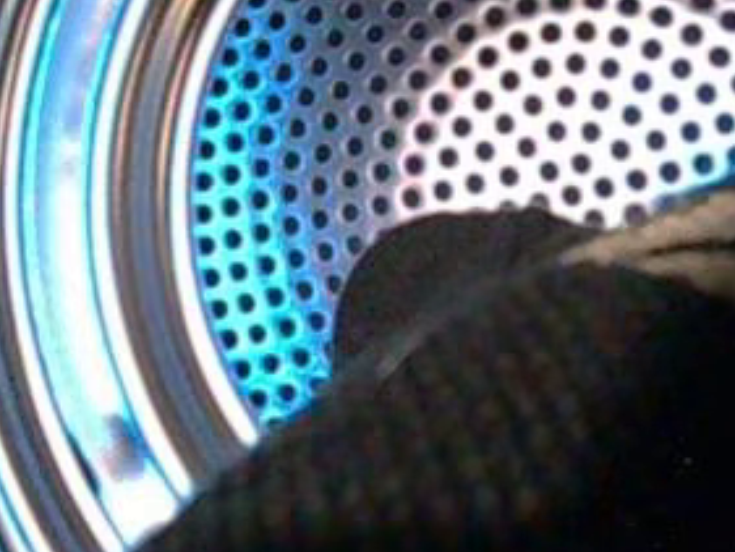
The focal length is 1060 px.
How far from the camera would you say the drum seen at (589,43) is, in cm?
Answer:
40.5
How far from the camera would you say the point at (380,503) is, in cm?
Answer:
7.0
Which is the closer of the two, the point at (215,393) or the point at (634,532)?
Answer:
point at (634,532)
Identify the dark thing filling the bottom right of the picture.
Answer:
It looks like a piece of dark fabric, possibly a garment.
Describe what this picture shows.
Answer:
A close-up view into what looks like a washer or dryer, with a round opening on the left, a perforated surface lit in blue and white, and dark cloth in the lower right.
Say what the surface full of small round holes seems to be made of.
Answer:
It seems to be made of shiny metal.
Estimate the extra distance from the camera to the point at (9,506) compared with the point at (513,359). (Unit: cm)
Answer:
36.1
